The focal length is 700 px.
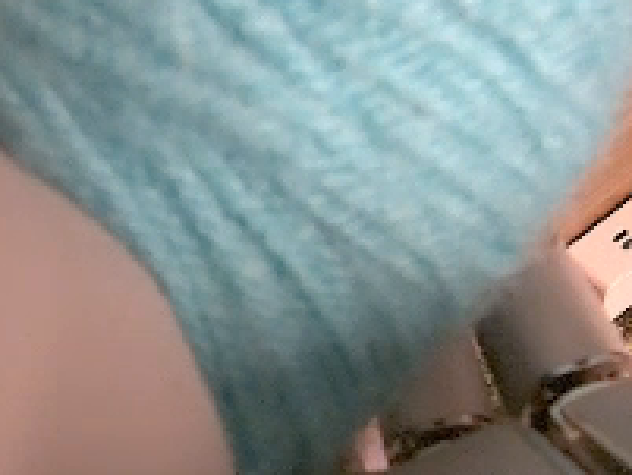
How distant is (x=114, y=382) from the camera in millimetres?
63

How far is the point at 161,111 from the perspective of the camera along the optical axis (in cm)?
6.9

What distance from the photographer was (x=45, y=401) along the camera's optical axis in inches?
2.28

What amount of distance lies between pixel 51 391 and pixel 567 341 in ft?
0.219

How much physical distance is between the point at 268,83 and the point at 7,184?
28mm

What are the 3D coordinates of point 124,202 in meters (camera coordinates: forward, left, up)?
(0.070, 0.020, 0.003)

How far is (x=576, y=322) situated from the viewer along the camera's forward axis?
3.88 inches

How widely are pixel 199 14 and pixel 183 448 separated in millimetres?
39

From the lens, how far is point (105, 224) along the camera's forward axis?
0.231 ft

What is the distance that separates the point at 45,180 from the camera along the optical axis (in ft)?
0.232

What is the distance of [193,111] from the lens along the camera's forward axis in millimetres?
69

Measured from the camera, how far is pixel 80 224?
6.9 cm

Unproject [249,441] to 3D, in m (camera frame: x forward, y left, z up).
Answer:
(0.077, 0.008, -0.021)

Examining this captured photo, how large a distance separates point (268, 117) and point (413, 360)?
34 millimetres

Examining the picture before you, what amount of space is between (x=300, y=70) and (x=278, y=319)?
0.077ft

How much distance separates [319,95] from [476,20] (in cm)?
1.8

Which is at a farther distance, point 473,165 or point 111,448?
point 473,165

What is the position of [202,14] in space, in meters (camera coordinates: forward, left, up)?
(0.068, 0.011, 0.020)

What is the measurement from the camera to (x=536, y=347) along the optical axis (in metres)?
0.096
